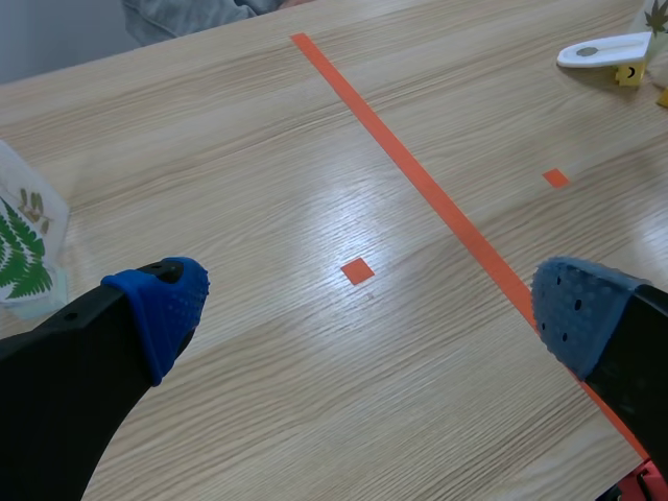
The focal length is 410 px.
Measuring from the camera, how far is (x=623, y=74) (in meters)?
0.428

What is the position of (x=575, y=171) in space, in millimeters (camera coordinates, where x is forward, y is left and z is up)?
(375, -219, 80)

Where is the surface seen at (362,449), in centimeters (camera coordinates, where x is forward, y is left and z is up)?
(26.1, -1.6, -12.2)

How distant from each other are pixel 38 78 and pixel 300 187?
327 mm

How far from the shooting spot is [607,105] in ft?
1.371

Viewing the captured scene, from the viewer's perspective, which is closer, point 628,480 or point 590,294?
point 590,294

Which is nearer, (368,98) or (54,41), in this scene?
(368,98)

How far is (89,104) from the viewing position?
1.372 feet

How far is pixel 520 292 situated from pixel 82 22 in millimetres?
697

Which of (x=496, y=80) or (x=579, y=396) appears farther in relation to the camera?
(x=496, y=80)

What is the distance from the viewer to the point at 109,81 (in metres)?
0.436

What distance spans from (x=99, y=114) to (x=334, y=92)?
240 millimetres

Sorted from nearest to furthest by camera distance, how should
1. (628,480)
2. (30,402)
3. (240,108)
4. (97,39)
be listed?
(30,402)
(628,480)
(240,108)
(97,39)

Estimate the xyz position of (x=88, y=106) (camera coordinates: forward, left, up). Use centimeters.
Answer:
(41.6, 25.6, 15.5)

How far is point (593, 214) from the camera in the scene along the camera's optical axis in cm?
35.1

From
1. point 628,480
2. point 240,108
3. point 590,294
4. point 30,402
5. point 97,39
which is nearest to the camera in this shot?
point 30,402

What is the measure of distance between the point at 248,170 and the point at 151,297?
30.3cm

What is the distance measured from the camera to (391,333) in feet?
0.981

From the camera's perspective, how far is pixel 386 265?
32.6 centimetres

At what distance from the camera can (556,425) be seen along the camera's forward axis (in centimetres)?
26.7

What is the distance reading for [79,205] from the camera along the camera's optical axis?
35.6cm

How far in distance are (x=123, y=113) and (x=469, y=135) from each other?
0.346 metres

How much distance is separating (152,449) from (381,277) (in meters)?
0.196
